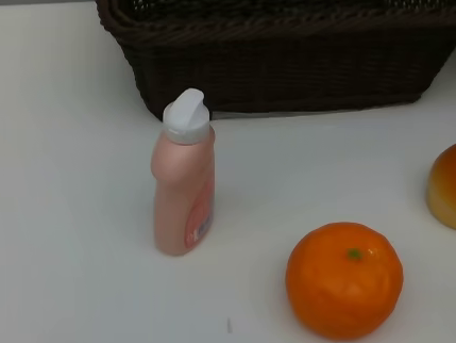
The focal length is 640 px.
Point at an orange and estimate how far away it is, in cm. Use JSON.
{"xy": [343, 272], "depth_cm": 38.4}
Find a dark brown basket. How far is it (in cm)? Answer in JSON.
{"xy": [263, 51], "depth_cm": 47.4}
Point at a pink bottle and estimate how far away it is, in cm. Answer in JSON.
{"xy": [183, 160], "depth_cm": 38.9}
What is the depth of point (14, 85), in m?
0.549
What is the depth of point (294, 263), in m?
0.403
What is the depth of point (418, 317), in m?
0.427
